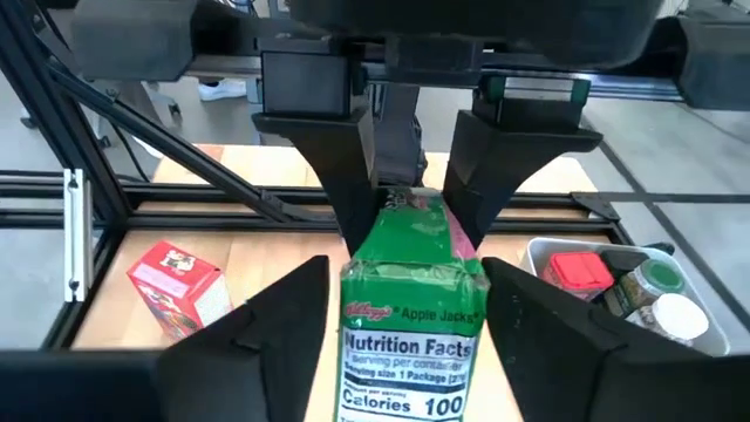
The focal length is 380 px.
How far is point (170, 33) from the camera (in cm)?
8.7
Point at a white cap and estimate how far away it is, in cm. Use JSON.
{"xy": [681, 317], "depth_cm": 38.3}
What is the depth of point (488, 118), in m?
0.115
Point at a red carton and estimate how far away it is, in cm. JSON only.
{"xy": [181, 285], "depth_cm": 33.1}
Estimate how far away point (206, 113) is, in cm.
207.2
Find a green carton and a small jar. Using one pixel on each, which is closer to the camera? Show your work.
Green carton: at (415, 285), depth ≈ 9.3 cm
Small jar: at (652, 280), depth ≈ 41.3 cm
Compare the depths: 9.3 < 41.3
Closer to the camera: green carton
